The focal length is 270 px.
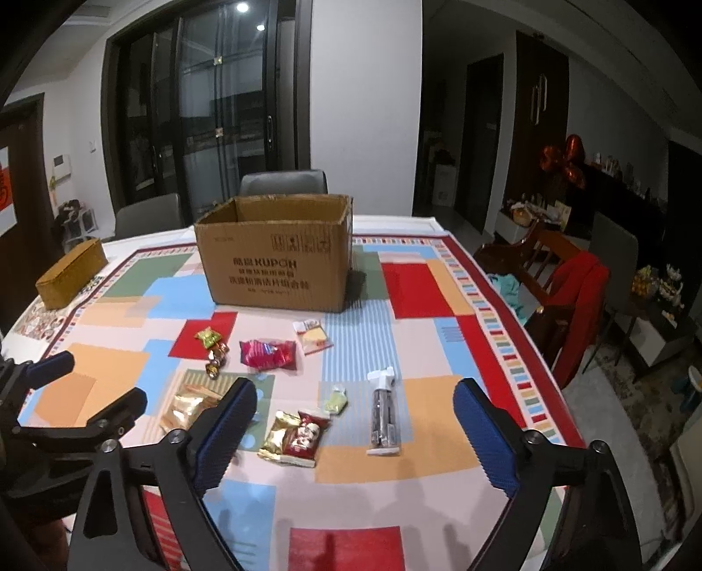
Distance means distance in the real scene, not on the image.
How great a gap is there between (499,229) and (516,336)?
7.530 ft

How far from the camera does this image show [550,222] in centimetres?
190.4

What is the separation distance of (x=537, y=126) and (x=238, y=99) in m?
2.442

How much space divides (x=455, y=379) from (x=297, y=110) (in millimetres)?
1476

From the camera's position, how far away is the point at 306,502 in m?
0.198

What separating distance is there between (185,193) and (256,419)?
1803 mm

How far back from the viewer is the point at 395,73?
1035 millimetres

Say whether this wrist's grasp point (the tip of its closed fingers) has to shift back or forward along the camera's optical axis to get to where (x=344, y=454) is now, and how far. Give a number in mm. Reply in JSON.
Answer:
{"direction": "forward", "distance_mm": 114}

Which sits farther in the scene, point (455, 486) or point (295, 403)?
point (295, 403)

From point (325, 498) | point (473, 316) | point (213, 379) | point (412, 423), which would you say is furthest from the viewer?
point (473, 316)

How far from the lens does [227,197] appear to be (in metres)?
1.541

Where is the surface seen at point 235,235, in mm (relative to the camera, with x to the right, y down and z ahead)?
(-168, -95, 349)

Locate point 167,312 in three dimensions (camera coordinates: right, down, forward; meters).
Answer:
(-0.345, 0.019, 0.414)

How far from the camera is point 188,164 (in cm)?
136.5

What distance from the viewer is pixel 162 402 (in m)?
0.269

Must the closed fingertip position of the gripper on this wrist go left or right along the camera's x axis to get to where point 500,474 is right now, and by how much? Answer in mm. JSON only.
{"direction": "right", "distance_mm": 45}

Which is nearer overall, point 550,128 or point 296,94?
point 296,94

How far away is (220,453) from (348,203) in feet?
1.309

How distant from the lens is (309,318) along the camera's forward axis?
412 millimetres

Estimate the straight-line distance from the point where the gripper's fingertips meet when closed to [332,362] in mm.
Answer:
221

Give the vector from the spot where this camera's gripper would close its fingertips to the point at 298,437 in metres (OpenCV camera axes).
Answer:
(-0.057, 0.096, 0.110)

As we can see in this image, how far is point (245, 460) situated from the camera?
0.747 feet

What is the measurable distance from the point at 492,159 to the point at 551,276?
2.330m

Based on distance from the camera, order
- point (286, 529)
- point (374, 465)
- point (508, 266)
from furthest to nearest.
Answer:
1. point (508, 266)
2. point (374, 465)
3. point (286, 529)

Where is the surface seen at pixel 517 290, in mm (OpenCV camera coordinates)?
(506, -39, 735)

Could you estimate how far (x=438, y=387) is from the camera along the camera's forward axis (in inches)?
12.26

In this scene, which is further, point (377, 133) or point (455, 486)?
point (377, 133)
